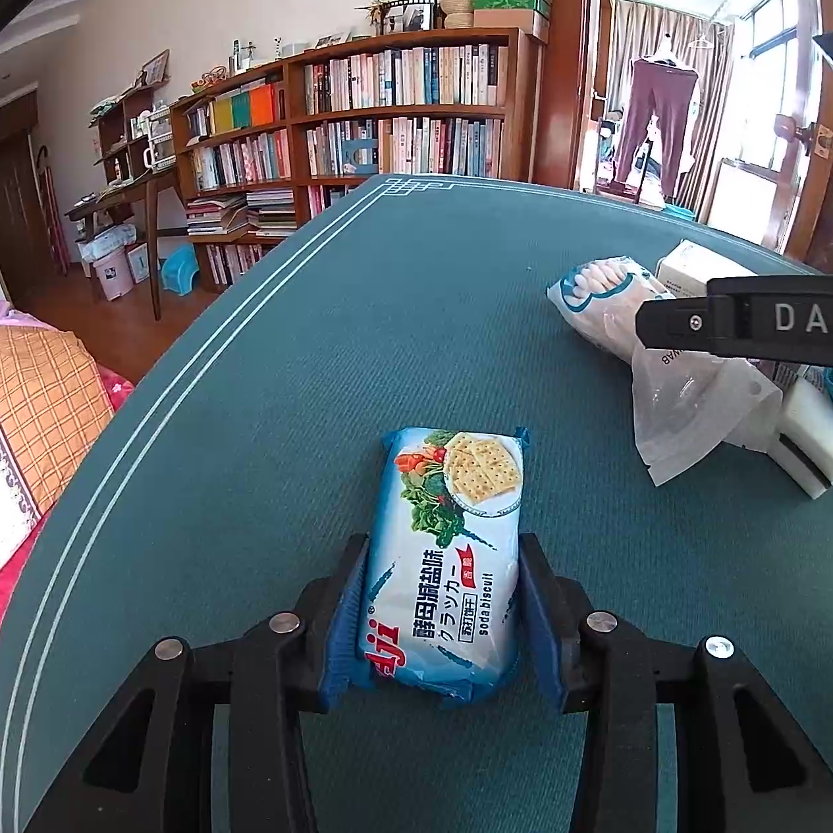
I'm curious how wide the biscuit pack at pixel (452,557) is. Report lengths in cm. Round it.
4 cm
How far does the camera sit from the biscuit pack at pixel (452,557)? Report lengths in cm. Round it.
11 cm
